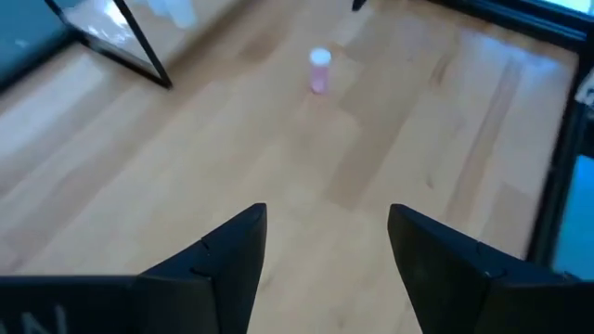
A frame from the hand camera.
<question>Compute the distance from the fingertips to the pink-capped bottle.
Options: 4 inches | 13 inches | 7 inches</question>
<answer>13 inches</answer>
